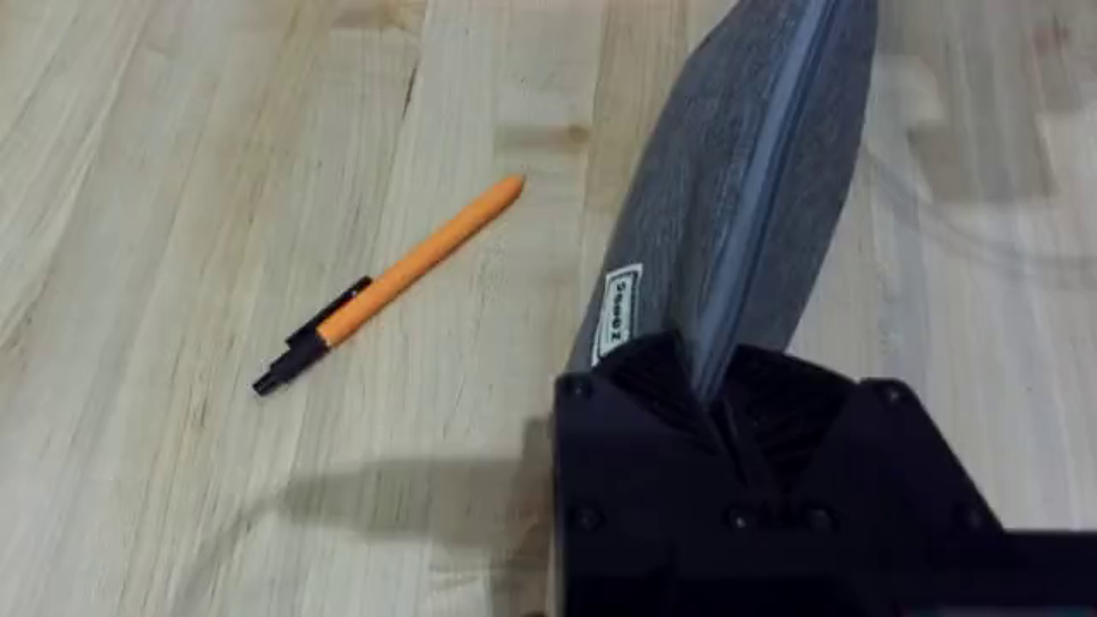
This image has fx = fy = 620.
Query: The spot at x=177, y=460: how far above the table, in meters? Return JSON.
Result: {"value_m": 0.000}
